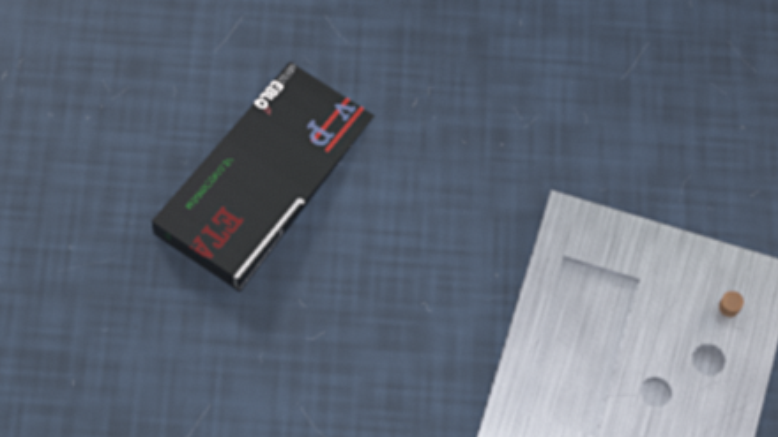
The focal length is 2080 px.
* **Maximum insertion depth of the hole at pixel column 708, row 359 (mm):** 8
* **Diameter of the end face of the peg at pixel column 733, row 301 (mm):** 8
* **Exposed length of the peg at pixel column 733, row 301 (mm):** 7
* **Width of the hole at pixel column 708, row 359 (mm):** 13
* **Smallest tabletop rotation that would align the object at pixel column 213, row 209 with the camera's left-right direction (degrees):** 56
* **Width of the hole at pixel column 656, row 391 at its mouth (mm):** 12
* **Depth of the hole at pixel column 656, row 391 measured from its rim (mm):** 5
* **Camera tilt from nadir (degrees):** 23
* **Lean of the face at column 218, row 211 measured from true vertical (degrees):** 82
